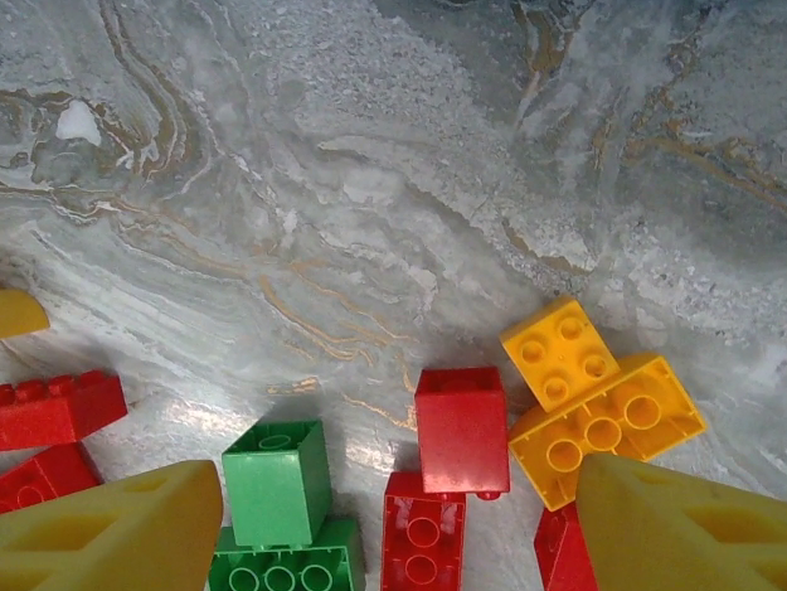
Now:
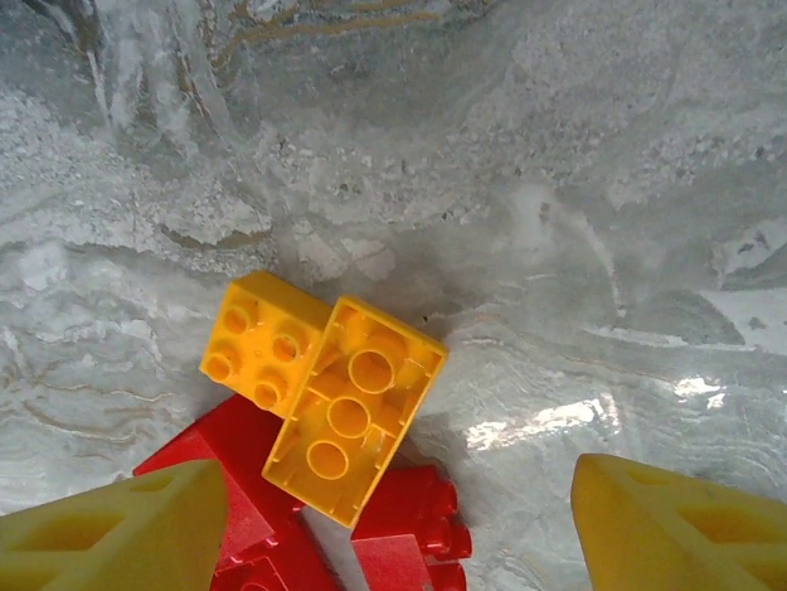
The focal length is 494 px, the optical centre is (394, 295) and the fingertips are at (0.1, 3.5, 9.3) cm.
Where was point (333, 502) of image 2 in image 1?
[548, 486]
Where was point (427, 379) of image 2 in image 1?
[682, 437]
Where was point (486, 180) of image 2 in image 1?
[758, 327]
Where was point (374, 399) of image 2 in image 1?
[626, 430]
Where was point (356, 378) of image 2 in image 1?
[629, 412]
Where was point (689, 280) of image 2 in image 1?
out of view
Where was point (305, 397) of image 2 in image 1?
[582, 406]
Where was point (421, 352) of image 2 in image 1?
[687, 418]
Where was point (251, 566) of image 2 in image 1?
[438, 505]
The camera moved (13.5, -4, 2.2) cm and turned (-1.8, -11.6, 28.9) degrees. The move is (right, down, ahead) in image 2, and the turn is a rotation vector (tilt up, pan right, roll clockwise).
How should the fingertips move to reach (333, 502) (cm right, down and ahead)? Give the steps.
Same point in image 1: (548, 486)
Lens distortion: small
With the camera's turn undone = (548, 486) rotated by (1.8, 11.6, -28.9) degrees = (741, 355)
Shift in x = 741 − 333 = 408 px
Pixels from centre = 741 − 394 = 347 px
Depth = (focal length × move right − pixels from centre × move ahead) / shift = (494 × 13.5 − 347 × 2.2) / 408 = (6669 − 763.4) / 408 = 5905.6 / 408 = 14.5 cm
Right of the camera = (x − centre x) × depth / focal length = (333 − 394) × 14.5 / 494 = -1.8 cm
Down from the camera = (y − centre y) × depth / focal length = (502 − 295) × 14.5 / 494 = 6.1 cm
Offset = (right, down, depth) − fingertips = (-1.8, 6.1, 14.5) − (0.1, 3.5, 9.3) = (-1.9, 2.6, 5.2) cm
Would the fingertips close on that exact spot? no
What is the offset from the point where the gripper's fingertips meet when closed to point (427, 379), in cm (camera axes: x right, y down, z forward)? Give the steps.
Same point in image 1: (682, 437)
Lens distortion: small
With the camera's turn undone = (682, 437) rotated by (1.8, 11.6, -28.9) degrees = (868, 234)
Shift in x = 868 − 427 = 441 px
Pixels from centre = 868 − 394 = 474 px
Depth = (focal length × move right − pixels from centre × move ahead) / shift = (494 × 13.5 − 474 × 2.2) / 441 = (6669 − 1042.8) / 441 = 5626.2 / 441 = 12.8 cm
Right of the camera = (x − centre x) × depth / focal length = (427 − 394) × 12.8 / 494 = 0.9 cm
Down from the camera = (y − centre y) × depth / focal length = (379 − 295) × 12.8 / 494 = 2.2 cm
Offset = (right, down, depth) − fingertips = (0.9, 2.2, 12.8) − (0.1, 3.5, 9.3) = (0.8, -1.3, 3.5) cm
Would the fingertips close on that exact spot? no
